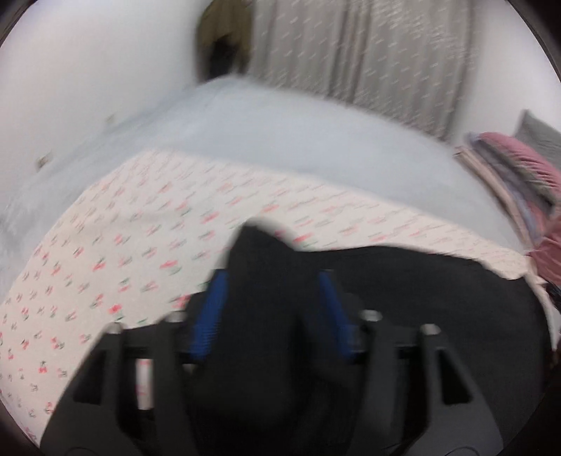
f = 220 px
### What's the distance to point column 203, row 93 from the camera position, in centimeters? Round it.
78 cm

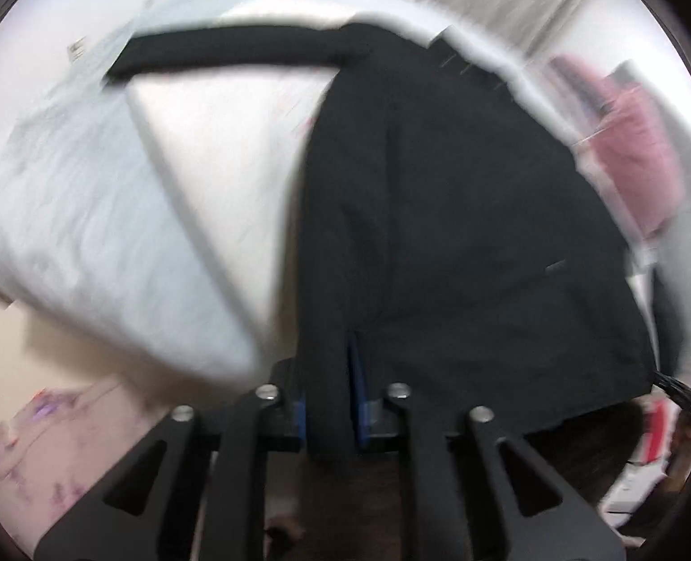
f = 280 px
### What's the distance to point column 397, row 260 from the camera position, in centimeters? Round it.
15 cm

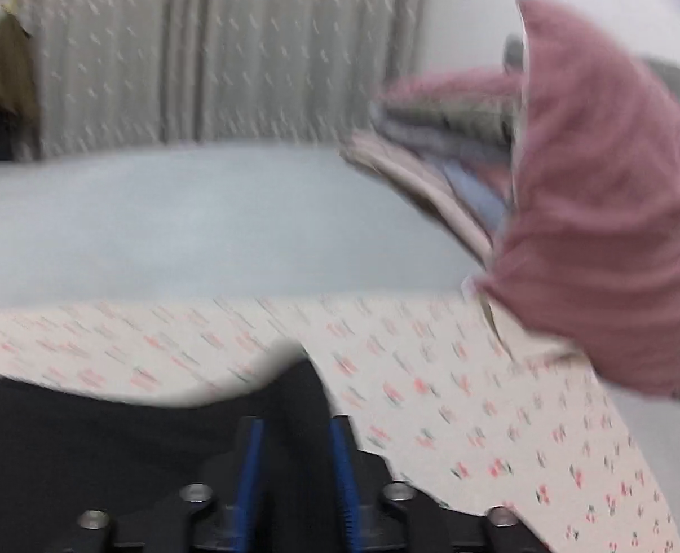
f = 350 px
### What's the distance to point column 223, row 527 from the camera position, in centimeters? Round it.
6 cm

